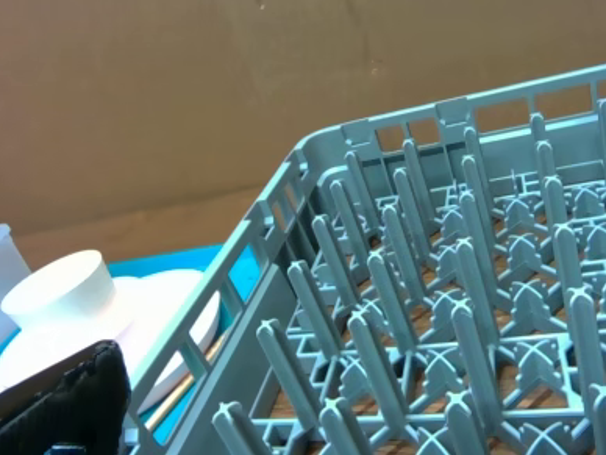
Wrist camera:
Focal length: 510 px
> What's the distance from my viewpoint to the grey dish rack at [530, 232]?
15.7in
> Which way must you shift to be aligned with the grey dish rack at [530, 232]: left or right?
right
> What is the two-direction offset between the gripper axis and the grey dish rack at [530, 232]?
5.0in right and 5.1in down
